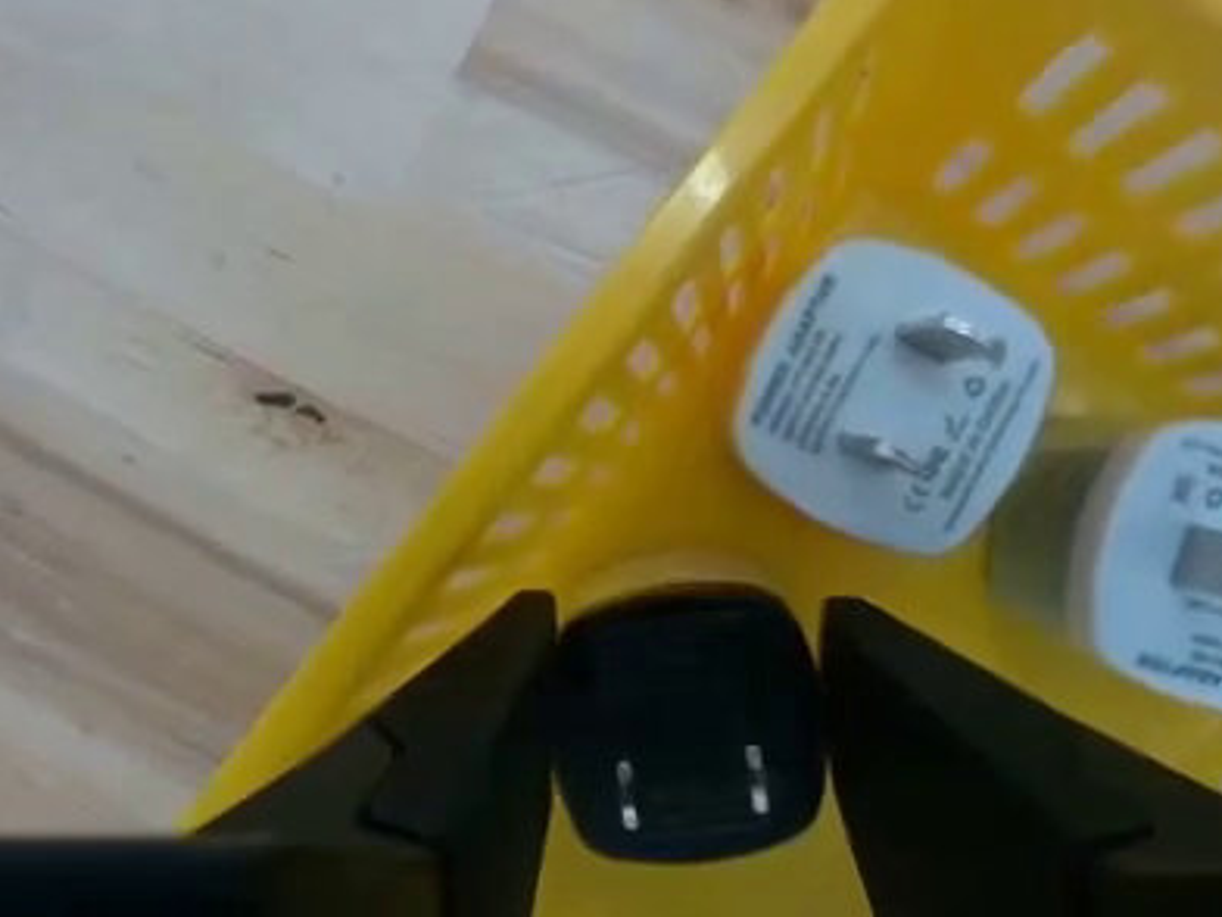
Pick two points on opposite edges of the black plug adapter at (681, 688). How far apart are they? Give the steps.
Actual span ≈ 2.6 cm
Edges: (671, 594), (701, 863)
Apparent span = √((701 − 671)² + (863 − 594)²) = 271 px
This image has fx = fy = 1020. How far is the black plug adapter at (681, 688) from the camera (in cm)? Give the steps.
Depth = focal length × actual span ÷ apparent span = 1020 × 2.6 ÷ 271 = 9.8 cm
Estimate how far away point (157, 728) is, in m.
0.151
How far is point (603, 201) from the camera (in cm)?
14.3
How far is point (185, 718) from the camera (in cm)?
15.1
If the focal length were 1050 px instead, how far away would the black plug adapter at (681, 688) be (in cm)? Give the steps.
Depth = focal length × actual span ÷ apparent span = 1050 × 2.6 ÷ 271 = 10.1 cm
